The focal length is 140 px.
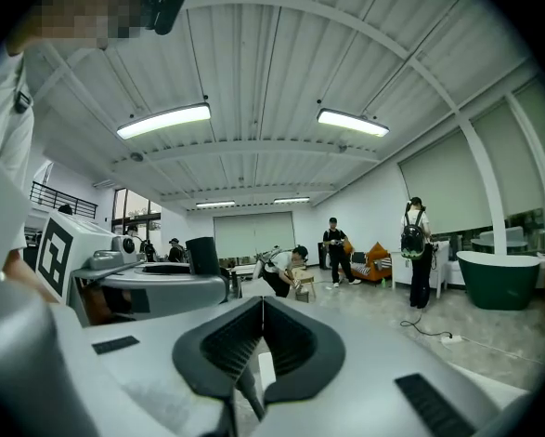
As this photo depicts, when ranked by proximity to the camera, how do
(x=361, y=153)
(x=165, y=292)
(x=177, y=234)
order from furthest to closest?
(x=177, y=234), (x=361, y=153), (x=165, y=292)

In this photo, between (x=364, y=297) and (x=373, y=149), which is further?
(x=373, y=149)

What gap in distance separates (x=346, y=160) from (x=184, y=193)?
427.4 centimetres

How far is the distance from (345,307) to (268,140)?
297.1cm

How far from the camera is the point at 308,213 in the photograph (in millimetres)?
5166

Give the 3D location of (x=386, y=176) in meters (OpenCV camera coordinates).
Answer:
(2.631, -0.999, 2.711)

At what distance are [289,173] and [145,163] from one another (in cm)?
299.9

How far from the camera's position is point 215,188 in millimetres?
3657

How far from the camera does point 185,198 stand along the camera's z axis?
11.579 feet

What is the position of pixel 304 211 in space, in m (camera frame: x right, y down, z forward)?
(1.206, -0.261, 5.156)

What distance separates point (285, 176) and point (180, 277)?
11.960 ft

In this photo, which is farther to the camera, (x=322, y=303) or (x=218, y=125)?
(x=322, y=303)

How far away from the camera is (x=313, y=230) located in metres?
5.100

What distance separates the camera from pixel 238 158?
2539 mm

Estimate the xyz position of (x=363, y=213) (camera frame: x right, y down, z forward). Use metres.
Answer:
(2.509, -0.163, 3.528)

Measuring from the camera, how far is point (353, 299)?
2.071 metres

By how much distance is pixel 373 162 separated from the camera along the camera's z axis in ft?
9.104

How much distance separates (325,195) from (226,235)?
12.406ft

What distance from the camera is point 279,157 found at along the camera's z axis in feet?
8.901

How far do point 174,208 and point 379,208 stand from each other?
19.651 ft

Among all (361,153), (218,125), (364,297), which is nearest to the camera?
(218,125)

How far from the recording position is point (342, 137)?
7.173ft

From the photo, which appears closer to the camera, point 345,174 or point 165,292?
point 165,292
